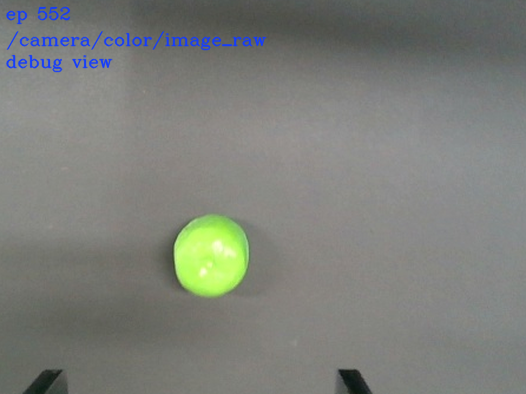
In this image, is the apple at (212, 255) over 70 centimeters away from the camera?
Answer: no
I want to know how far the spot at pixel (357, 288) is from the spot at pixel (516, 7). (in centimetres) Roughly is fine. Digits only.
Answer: 32
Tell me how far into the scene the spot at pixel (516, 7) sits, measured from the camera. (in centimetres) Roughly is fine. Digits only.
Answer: 48
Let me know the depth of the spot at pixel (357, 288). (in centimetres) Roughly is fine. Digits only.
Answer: 50
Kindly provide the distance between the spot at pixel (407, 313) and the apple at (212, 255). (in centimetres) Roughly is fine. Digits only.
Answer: 23
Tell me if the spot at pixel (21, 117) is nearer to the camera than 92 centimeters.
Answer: yes
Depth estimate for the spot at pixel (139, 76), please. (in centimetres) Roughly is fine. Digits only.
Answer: 46
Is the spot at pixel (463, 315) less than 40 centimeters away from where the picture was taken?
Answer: no
